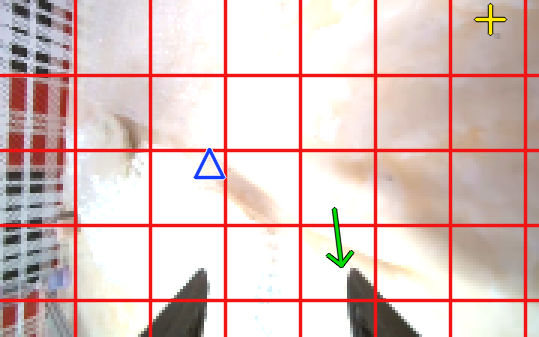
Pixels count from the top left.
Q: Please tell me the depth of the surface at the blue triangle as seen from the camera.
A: It's 8 inches away.
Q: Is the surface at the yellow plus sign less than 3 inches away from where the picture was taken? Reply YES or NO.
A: NO
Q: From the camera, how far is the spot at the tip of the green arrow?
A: Close to 6 inches.
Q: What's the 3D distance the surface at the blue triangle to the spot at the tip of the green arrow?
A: Close to 6 inches.
